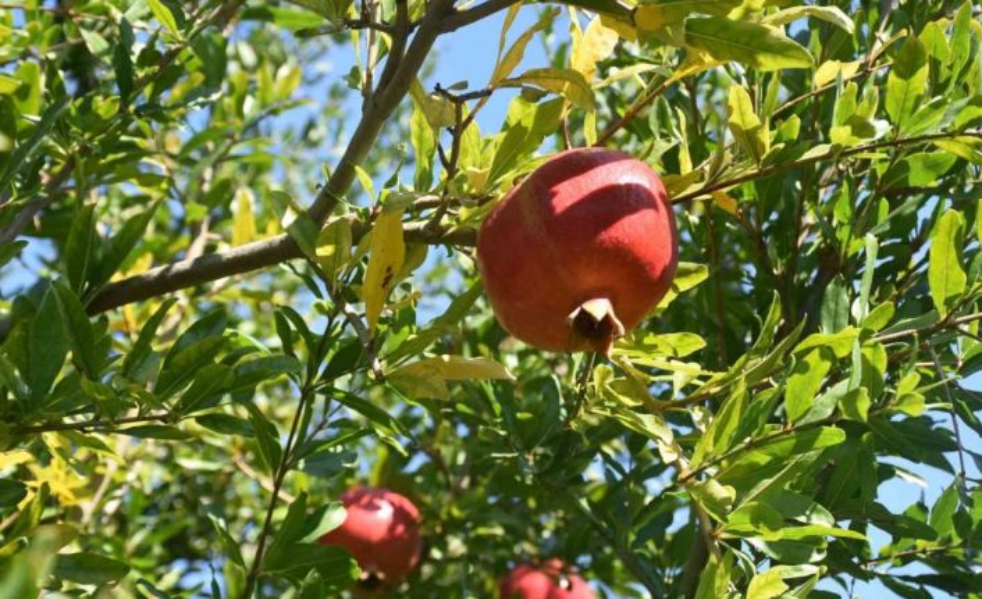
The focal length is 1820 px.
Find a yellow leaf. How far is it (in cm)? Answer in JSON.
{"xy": [443, 373], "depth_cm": 85.5}
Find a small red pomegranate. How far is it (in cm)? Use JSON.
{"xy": [577, 250], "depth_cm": 77.1}
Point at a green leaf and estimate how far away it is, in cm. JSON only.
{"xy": [746, 43], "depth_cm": 78.0}
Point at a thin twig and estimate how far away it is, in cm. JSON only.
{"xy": [950, 412], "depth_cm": 87.5}
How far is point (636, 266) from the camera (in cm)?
78.1
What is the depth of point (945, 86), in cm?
91.8
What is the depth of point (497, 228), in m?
0.795
